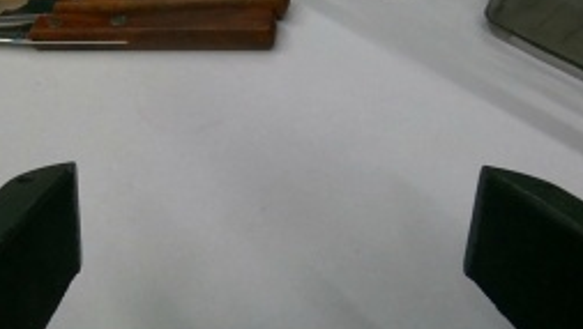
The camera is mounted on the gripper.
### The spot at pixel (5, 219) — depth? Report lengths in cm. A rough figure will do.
7 centimetres.

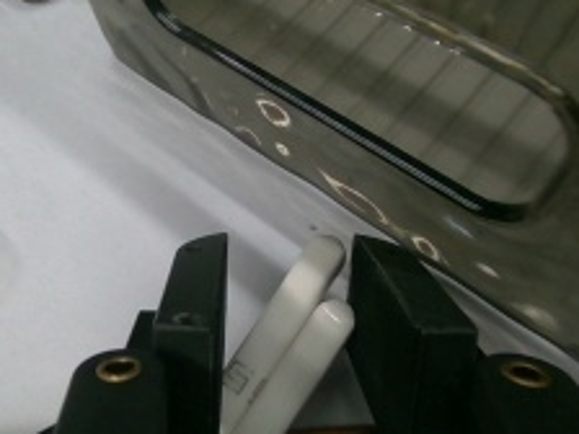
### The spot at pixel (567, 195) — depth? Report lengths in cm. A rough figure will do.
8 centimetres.

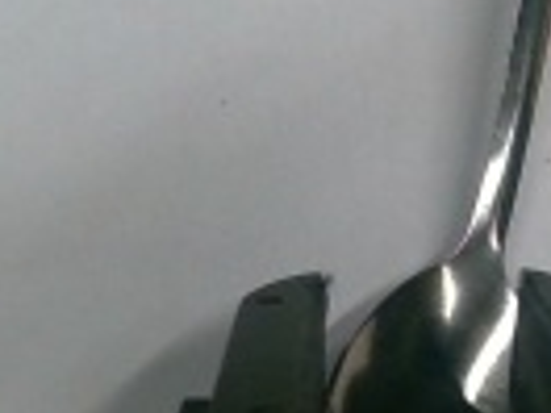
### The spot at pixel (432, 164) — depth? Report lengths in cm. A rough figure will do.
13 centimetres.

